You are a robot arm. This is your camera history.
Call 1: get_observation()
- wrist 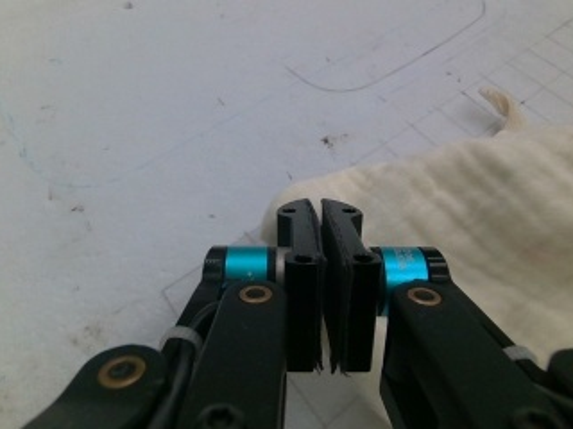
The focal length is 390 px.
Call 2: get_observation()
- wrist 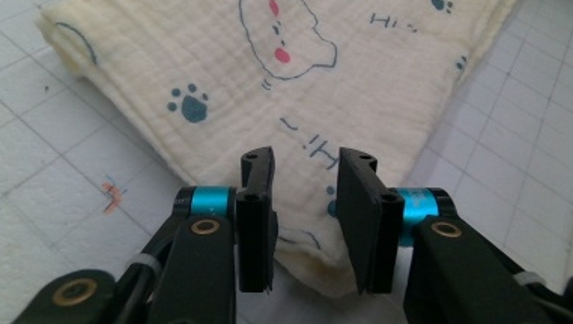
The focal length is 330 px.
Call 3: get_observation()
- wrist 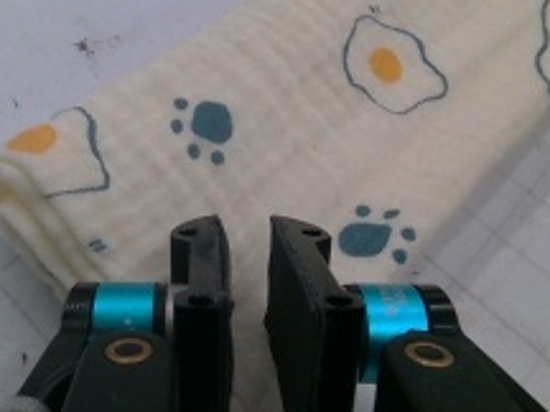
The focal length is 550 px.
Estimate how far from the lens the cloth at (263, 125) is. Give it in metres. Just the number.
0.125
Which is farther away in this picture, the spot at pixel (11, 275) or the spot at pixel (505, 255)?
spot at pixel (505, 255)
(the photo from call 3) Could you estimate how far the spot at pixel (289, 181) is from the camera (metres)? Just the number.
0.121
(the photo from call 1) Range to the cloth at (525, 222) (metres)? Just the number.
0.146
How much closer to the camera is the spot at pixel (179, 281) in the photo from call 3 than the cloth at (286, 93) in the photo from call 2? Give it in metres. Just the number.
0.043
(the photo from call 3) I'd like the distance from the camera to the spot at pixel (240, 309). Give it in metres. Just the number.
0.098
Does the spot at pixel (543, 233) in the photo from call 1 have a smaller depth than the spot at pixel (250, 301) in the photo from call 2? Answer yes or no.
No
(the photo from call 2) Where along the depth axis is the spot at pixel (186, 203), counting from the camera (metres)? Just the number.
0.080
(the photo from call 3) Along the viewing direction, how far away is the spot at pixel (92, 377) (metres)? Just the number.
0.061
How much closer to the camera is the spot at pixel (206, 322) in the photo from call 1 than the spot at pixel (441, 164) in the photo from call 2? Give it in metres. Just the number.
0.067
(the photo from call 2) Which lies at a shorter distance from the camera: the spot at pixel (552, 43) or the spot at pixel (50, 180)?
spot at pixel (50, 180)
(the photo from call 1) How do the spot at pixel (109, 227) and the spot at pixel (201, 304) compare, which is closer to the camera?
spot at pixel (201, 304)
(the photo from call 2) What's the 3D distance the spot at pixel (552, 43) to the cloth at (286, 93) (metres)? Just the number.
0.183
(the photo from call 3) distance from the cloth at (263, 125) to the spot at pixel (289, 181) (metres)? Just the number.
0.014
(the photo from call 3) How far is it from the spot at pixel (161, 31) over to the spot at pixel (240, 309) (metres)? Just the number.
0.098
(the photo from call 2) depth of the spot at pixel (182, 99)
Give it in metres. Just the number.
0.115
